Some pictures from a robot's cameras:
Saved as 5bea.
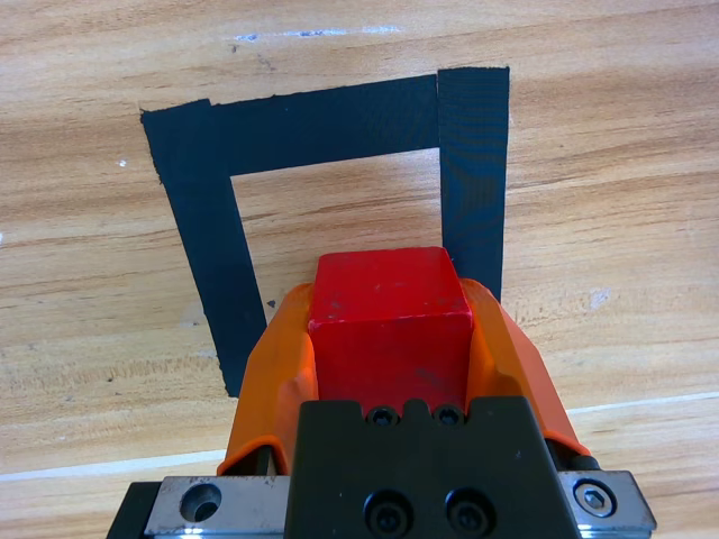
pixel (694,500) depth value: 20.7 centimeters.
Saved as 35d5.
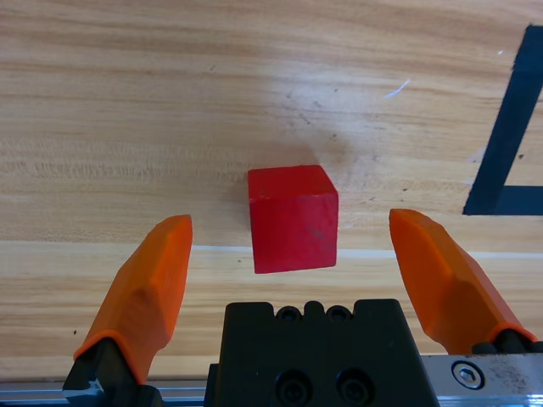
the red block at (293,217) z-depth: 14.9 centimeters.
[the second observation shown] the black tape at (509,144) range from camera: 18.7 centimeters.
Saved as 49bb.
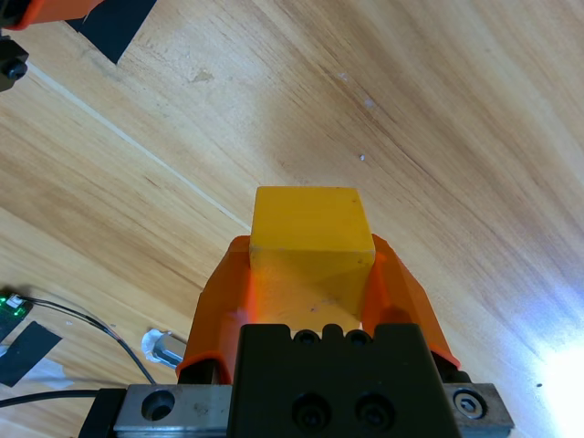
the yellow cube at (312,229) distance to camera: 12.6 centimeters.
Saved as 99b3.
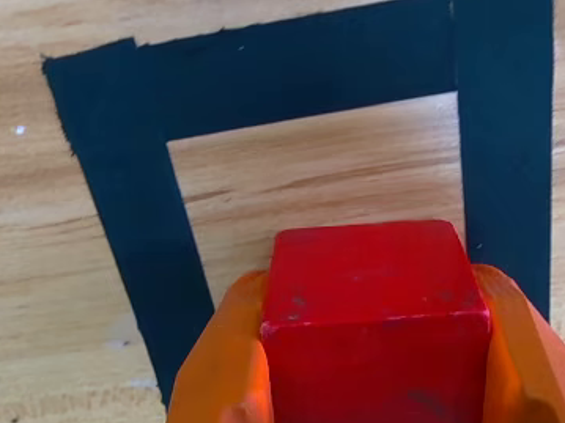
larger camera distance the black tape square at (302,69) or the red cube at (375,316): The black tape square.
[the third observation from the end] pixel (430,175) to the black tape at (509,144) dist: 4.7 centimeters.
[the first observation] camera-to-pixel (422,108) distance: 12.4 centimeters.
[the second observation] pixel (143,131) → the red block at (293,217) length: 8.8 centimeters.
